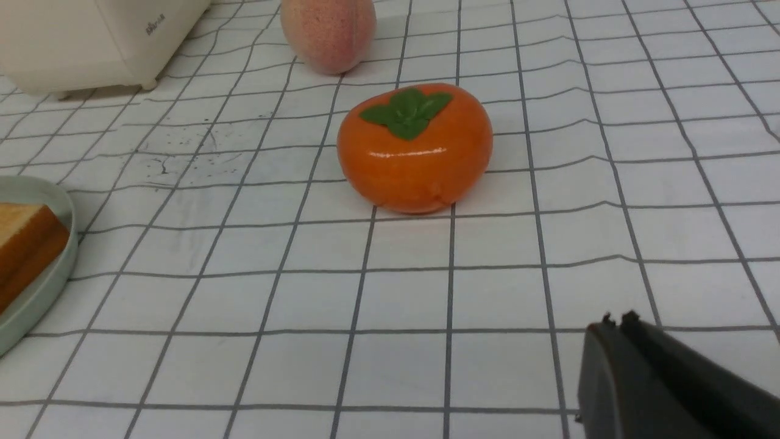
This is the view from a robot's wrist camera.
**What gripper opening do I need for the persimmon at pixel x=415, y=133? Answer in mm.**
84 millimetres

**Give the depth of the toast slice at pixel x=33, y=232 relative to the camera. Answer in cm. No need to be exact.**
32 centimetres

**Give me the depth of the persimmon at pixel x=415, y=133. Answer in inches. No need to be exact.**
11 inches

